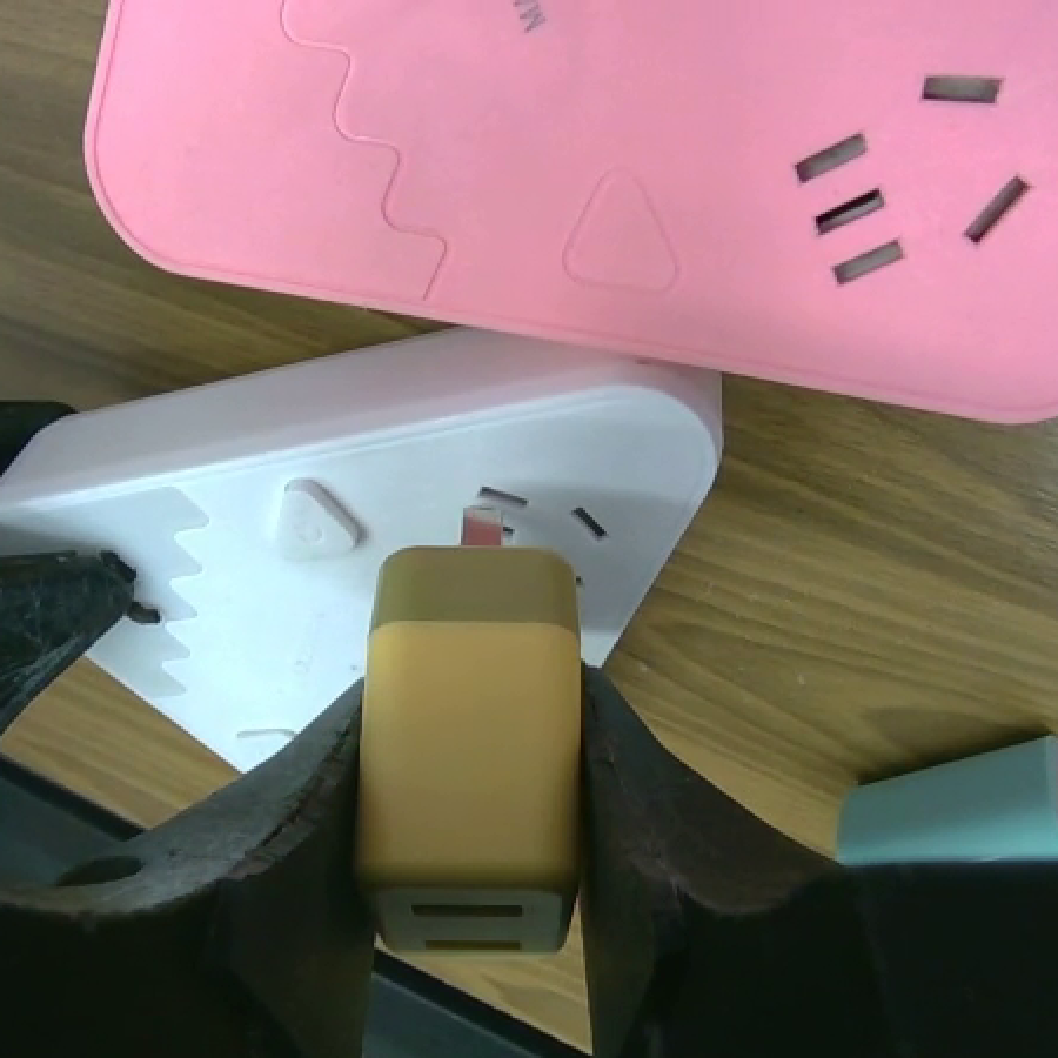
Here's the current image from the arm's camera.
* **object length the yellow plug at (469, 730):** 5 cm
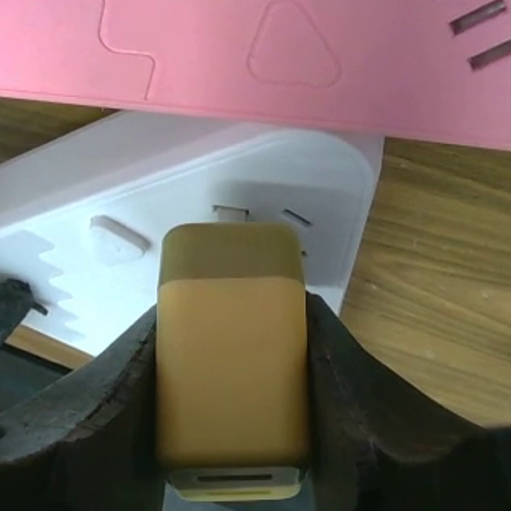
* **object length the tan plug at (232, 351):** 5 cm
